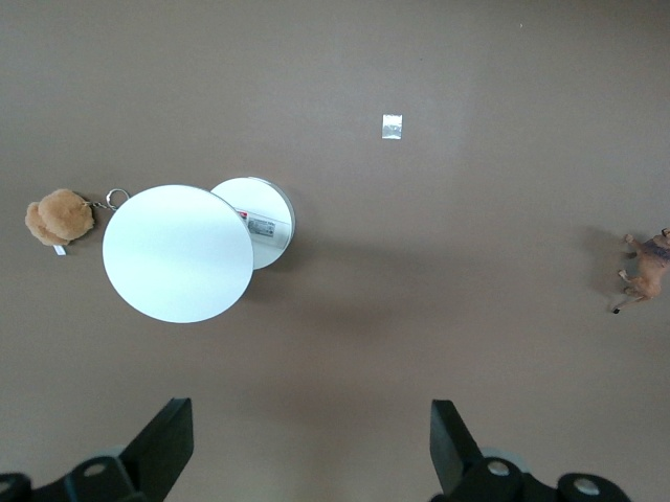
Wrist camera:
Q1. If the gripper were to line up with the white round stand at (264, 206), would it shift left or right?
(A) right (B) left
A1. B

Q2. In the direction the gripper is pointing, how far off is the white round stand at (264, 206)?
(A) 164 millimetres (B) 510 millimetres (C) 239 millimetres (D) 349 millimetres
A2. D

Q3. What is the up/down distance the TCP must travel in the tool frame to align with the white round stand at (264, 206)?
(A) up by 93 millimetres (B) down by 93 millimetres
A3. A

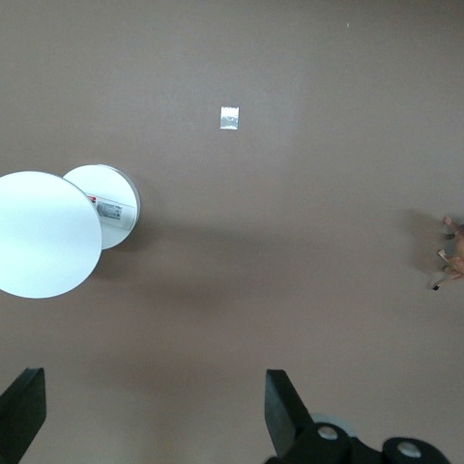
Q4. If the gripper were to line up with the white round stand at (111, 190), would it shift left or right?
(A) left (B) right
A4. A

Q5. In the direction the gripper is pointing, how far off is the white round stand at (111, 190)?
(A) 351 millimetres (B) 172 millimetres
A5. A

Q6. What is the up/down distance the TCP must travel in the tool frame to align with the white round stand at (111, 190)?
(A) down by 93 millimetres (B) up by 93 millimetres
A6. B

